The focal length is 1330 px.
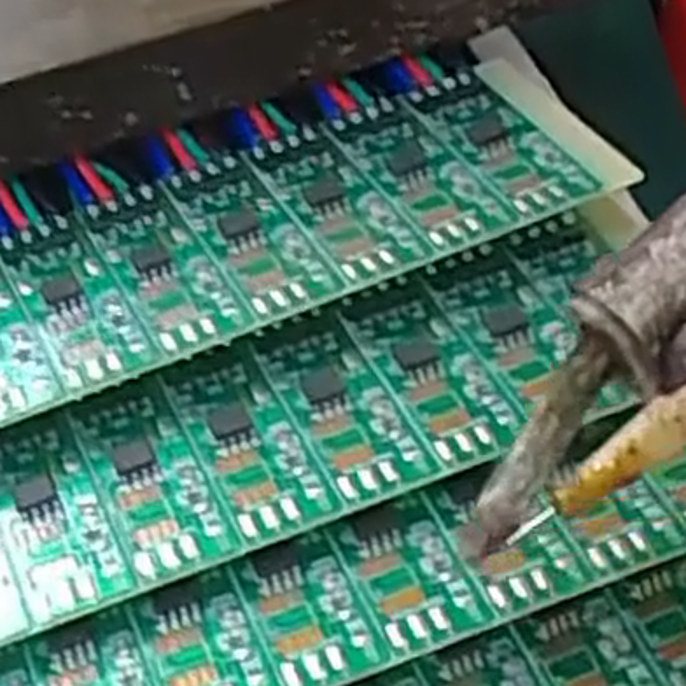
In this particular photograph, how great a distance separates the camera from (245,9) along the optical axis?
172mm

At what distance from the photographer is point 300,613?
0.145 meters

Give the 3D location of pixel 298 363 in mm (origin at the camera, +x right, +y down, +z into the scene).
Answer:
(-6, 3, 164)

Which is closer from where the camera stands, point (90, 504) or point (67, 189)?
point (90, 504)

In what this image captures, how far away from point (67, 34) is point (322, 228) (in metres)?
0.041

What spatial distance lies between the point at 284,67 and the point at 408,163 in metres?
0.022

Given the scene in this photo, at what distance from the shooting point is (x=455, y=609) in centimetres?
14.4

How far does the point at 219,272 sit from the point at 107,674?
52 mm

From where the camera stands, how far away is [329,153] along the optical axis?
18.1cm

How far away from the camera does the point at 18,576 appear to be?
0.142 meters

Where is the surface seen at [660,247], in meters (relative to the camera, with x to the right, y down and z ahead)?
(0.028, -0.008, 0.123)

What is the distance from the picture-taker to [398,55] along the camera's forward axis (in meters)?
0.190

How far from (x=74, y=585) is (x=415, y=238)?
6.1 centimetres

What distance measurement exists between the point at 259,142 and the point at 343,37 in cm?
1.8

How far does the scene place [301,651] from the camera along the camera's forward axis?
141 mm

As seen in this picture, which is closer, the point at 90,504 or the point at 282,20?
the point at 90,504

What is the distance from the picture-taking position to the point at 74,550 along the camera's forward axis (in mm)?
144

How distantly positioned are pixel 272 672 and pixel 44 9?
90 mm

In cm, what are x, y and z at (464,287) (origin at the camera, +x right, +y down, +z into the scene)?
(1.5, -0.7, 17.1)

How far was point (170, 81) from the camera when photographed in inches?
6.88
